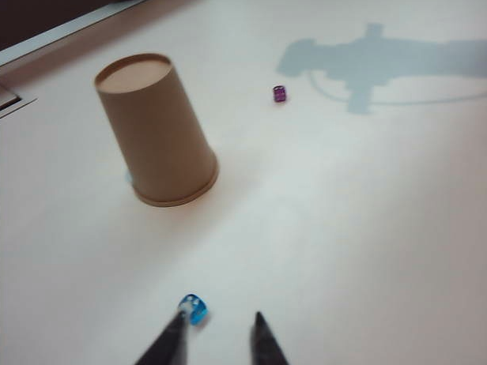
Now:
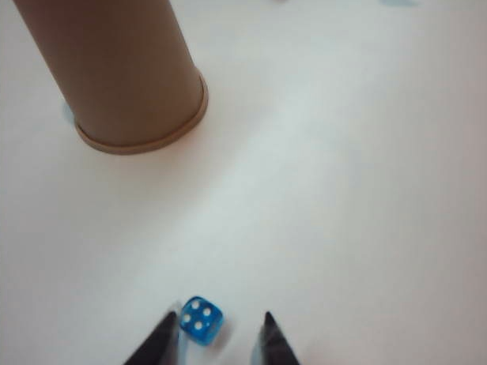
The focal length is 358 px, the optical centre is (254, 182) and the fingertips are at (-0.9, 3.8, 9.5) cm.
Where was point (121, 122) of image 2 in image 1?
[160, 186]
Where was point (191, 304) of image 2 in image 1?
[187, 297]
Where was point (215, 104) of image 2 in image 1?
[223, 176]
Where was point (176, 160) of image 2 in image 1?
[192, 212]
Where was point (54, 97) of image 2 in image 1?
[120, 166]
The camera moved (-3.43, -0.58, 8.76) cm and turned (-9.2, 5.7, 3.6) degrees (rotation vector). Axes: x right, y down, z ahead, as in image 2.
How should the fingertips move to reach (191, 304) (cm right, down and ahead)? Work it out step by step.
In image 1: (187, 297)
Lens distortion: small
With the camera's turn undone = (187, 297) rotated by (9.2, -5.7, -3.6) degrees = (158, 243)
Shift in y = 243 - 304 = -61 px
Pixels from centre = 243 - 182 = 61 px
Depth = (focal length * move down - pixels from centre * move ahead) / shift = (358 * (-0.58) - 61 * 8.76) / (-61) = (-207.64 - 534.36) / (-61) = -742 / (-61) = 12.2 cm
Right of the camera = (x - centre x) * depth / focal length = (191 - 254) * 12.2 / 358 = -2.1 cm
Down from the camera = (y - centre y) * depth / focal length = (304 - 182) * 12.2 / 358 = 4.2 cm
From the fingertips = (right, down, depth) - fingertips = (-2.1, 4.2, 12.2) - (-0.9, 3.8, 9.5) = (-1.2, 0.4, 2.7) cm
Would closing now pinch that exact spot? no
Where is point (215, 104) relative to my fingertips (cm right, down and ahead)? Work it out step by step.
In image 1: (223, 176)
Lens distortion: small
With the camera's turn undone = (223, 176) rotated by (9.2, -5.7, -3.6) degrees = (184, 121)
Shift in x = 184 - 215 = -31 px
Pixels from centre = 184 - 254 = -70 px
Depth = (focal length * move right - pixels from centre * move ahead) / shift = (358 * (-3.43) - (-70) * 8.76) / (-31) = (-1227.94 - (-613.2)) / (-31) = -614.74 / (-31) = 19.8 cm
Right of the camera = (x - centre x) * depth / focal length = (215 - 254) * 19.8 / 358 = -2.2 cm
Down from the camera = (y - centre y) * depth / focal length = (104 - 182) * 19.8 / 358 = -4.3 cm
From the fingertips = (right, down, depth) - fingertips = (-2.2, -4.3, 19.8) - (-0.9, 3.8, 9.5) = (-1.3, -8.1, 10.3) cm
Would closing now pinch that exact spot? no
